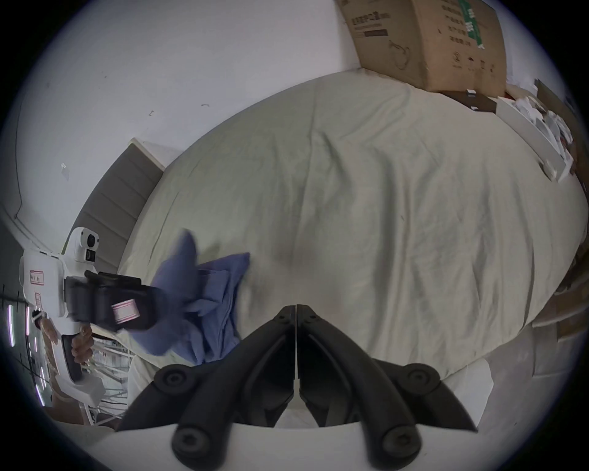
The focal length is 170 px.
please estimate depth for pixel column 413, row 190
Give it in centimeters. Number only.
19.3
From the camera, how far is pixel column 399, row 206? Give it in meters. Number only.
0.191
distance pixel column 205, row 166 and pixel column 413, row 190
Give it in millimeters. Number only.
605
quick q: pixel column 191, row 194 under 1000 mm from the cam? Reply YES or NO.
YES.
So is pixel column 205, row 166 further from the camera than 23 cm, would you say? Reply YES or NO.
YES.
